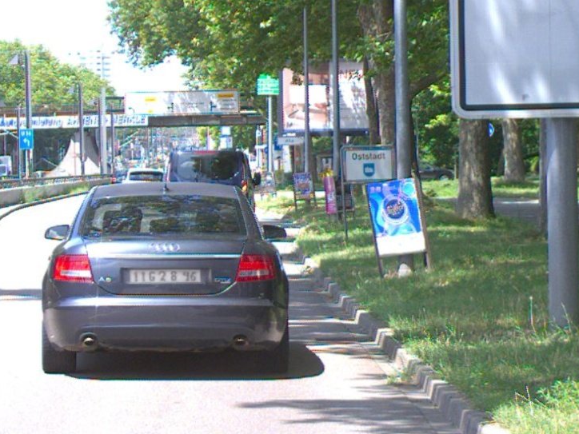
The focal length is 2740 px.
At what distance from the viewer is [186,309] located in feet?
62.5

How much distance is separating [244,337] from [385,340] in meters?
5.70

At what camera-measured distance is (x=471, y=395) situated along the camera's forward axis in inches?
693

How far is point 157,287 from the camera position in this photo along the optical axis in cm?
1907

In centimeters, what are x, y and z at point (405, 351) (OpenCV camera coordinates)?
(95, 110, 2263)

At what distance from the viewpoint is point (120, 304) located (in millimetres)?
18995

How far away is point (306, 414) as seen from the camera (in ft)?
57.1

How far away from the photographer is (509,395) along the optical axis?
16.7 metres

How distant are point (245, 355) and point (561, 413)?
4941mm

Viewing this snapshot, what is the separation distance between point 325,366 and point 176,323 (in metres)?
3.11

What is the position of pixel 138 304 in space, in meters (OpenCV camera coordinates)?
(-1.04, 0.61, 18.99)

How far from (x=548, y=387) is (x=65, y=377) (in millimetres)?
4557

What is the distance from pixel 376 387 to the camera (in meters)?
19.5

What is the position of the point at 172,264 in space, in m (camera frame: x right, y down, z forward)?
(-0.81, 0.33, 19.04)

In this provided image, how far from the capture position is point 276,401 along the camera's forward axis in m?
18.3

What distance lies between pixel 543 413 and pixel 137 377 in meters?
5.64

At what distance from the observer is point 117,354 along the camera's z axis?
1962cm
